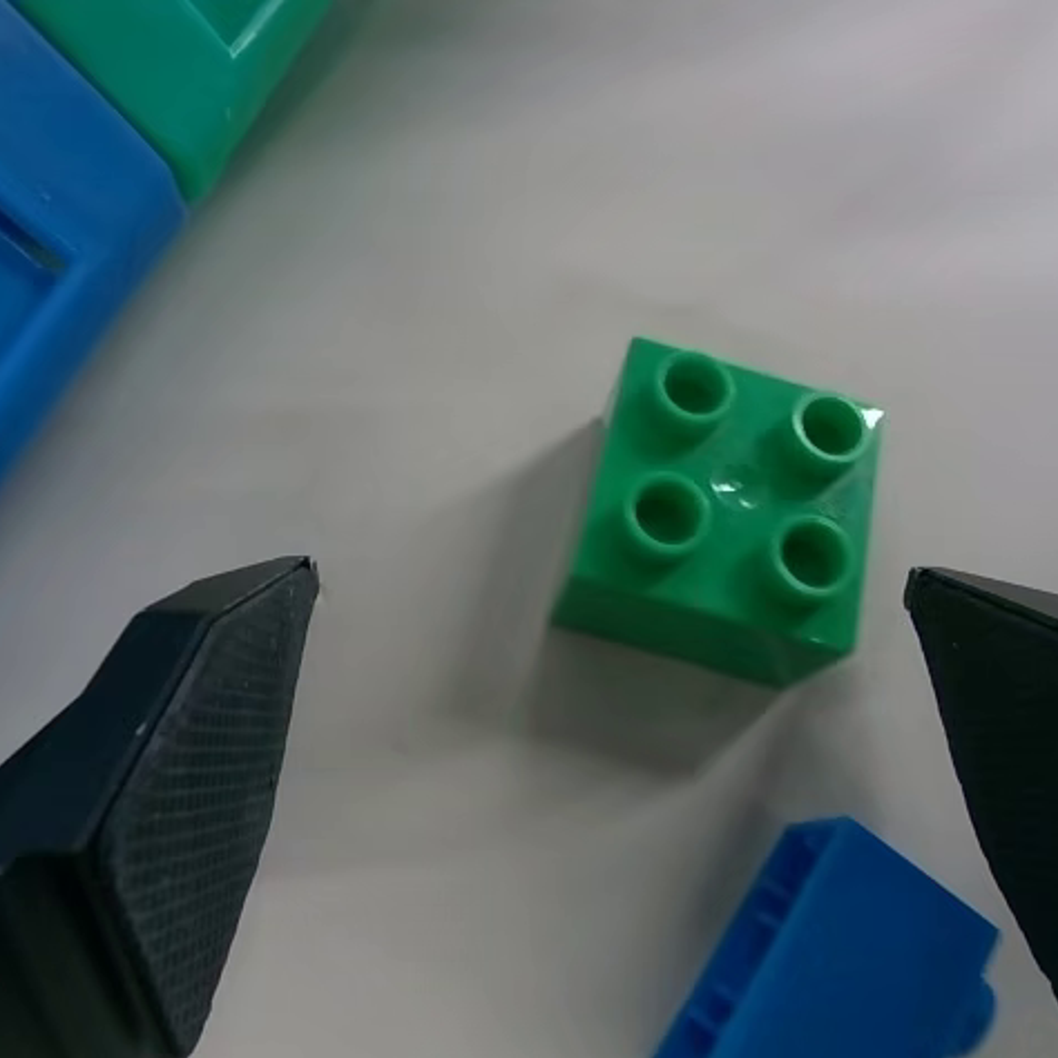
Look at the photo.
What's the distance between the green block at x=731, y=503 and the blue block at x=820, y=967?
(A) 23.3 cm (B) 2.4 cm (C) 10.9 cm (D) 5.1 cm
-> (D) 5.1 cm
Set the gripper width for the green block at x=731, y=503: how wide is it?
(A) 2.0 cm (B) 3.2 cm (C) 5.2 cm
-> (B) 3.2 cm
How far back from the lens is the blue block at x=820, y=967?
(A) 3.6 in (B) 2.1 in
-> (A) 3.6 in
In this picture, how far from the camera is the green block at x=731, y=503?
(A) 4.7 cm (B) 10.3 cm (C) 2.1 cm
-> (B) 10.3 cm
